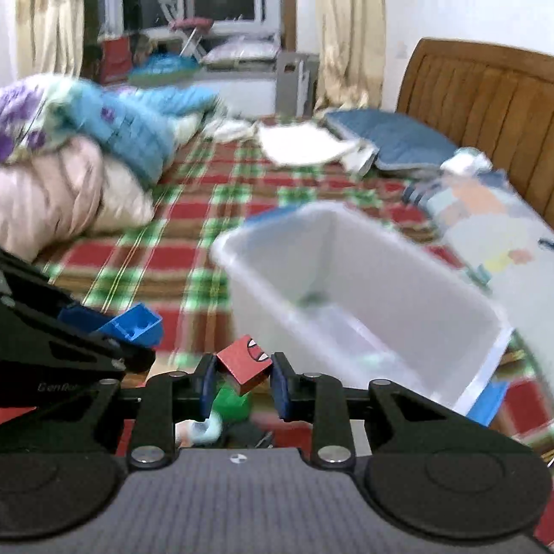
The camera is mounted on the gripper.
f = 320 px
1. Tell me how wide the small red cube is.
That'd be about 2.2 centimeters.
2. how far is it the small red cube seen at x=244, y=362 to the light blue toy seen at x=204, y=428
roughly 18.0 centimeters
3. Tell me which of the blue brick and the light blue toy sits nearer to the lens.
The closer one is the blue brick.
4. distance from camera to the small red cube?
I'd say 13.6 centimeters.
